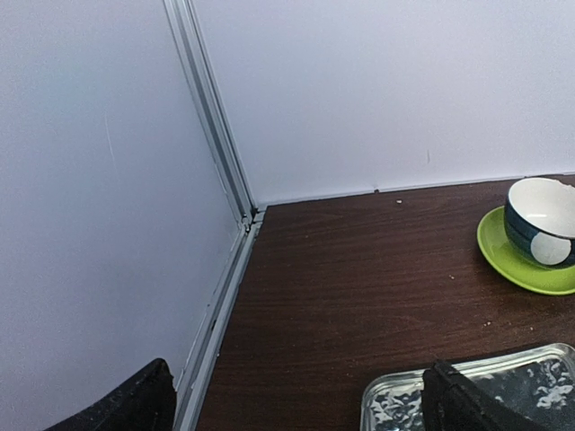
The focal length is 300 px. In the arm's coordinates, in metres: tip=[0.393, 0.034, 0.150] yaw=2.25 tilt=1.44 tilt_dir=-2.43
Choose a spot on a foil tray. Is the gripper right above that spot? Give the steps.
Foil tray: at (532, 381)
Where the gripper would land: below the image
Gap right in the image ~ 0.162 m
Gap up in the image ~ 0.027 m
Image right, in the arm's axes = (cos(yaw), sin(yaw)) = (cos(2.25), sin(2.25)) = (-0.628, 0.778)
Image up, in the arm's axes = (-sin(yaw), cos(yaw)) = (-0.778, -0.628)
Move = gap right * image right + gap up * image up = 0.162 * (-0.628, 0.778) + 0.027 * (-0.778, -0.628) = (-0.123, 0.109) m
Goal = tip + move = (0.393, 0.034) + (-0.123, 0.109) = (0.270, 0.143) m
Length of the move = sqrt((-0.123)**2 + 0.109**2) = 0.164 m
Lined up (within 0.02 m)? 0.164 >= 0.02, so no
